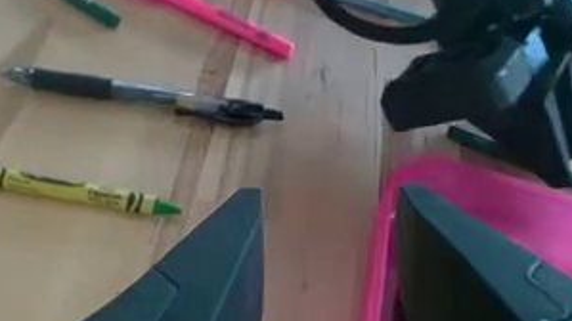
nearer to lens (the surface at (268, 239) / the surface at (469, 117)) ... The surface at (469, 117).
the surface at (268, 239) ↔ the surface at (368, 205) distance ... 5 cm.
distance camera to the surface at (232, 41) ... 35 cm.
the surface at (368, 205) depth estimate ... 31 cm.
